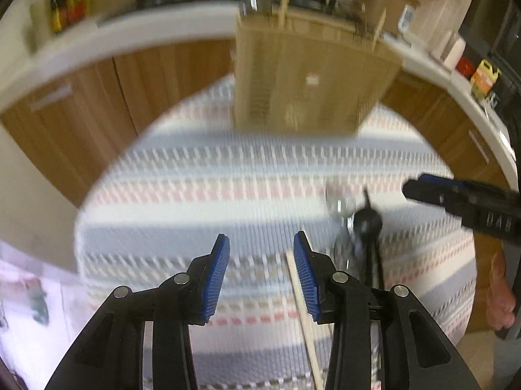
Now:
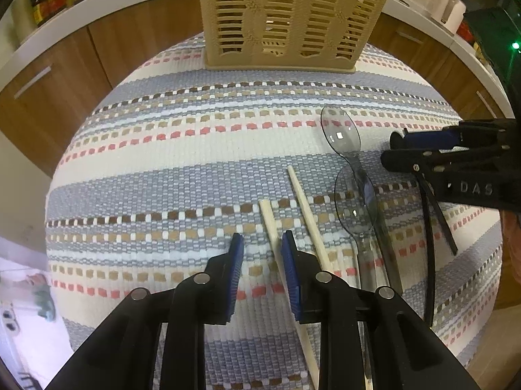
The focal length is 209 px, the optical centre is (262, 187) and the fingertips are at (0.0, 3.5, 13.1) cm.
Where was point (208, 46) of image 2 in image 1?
[238, 111]
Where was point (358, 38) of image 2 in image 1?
[364, 108]
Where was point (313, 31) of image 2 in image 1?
[329, 103]
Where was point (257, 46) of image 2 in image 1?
[280, 115]
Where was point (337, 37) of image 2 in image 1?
[348, 107]
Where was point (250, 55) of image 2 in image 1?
[273, 121]
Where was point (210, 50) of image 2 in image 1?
[239, 115]
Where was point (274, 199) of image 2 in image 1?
[285, 253]
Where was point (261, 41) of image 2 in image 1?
[284, 111]
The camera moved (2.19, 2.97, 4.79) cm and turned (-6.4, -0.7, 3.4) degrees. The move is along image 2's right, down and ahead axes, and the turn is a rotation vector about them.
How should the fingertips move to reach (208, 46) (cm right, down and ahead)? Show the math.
In image 1: (238, 111)
Lens distortion: too large to triangulate
Depth ≈ 17.1 cm
Right of the camera ≈ -5.5 cm
Down from the camera ≈ -14.4 cm
Offset = (right, down, depth) - fingertips = (-5.5, -14.4, 17.1) - (0.0, 3.5, 13.1) = (-5.5, -17.9, 4.0) cm
If I closed now, would that point be between the fingertips? no
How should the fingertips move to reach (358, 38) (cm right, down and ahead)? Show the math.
In image 1: (364, 108)
Lens distortion: too large to triangulate
Depth ≈ 17.0 cm
Right of the camera ≈ 10.6 cm
Down from the camera ≈ -16.7 cm
Offset = (right, down, depth) - fingertips = (10.6, -16.7, 17.0) - (0.0, 3.5, 13.1) = (10.6, -20.2, 3.9) cm
If I closed now, would that point be between the fingertips? no
